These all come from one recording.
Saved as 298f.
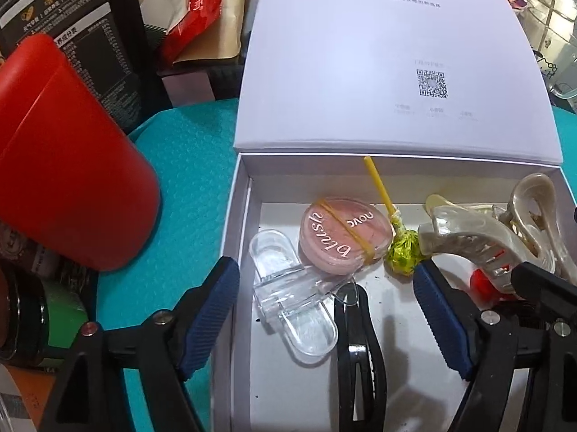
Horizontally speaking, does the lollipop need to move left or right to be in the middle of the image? Left.
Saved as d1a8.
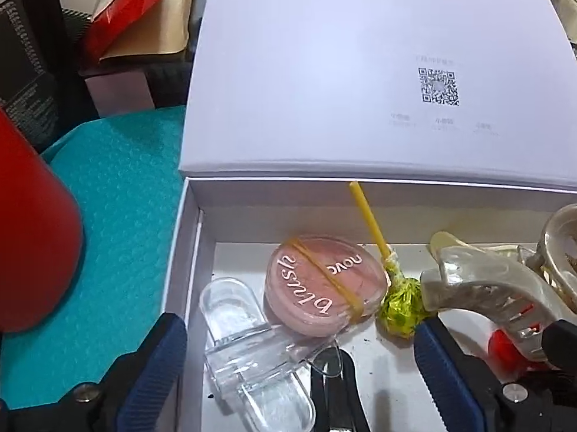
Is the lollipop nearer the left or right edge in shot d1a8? Right.
